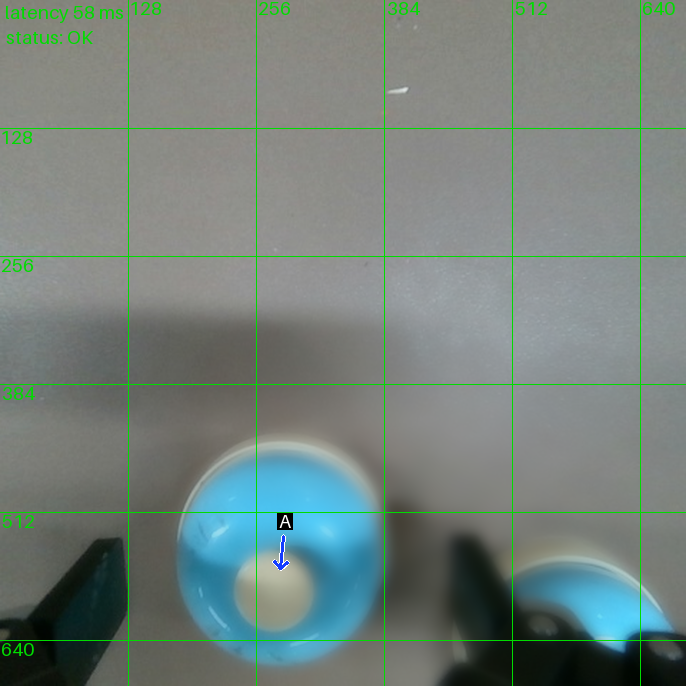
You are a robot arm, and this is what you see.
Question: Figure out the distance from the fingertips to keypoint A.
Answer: 29 millimeters

